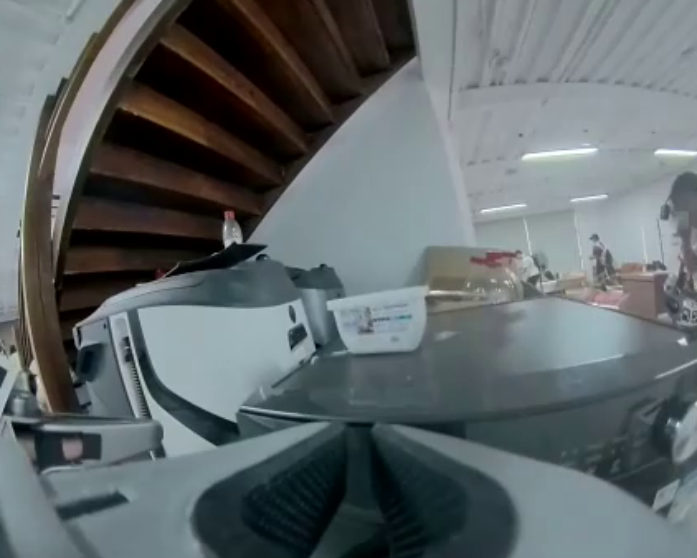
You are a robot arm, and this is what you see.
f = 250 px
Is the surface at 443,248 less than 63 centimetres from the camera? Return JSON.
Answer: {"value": false}
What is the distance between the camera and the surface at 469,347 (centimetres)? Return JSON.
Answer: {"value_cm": 33}
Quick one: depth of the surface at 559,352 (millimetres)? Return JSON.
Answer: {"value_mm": 228}
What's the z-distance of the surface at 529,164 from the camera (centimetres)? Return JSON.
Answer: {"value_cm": 310}
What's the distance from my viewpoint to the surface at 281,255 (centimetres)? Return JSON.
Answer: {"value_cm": 173}
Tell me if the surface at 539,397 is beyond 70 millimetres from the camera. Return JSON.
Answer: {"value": true}
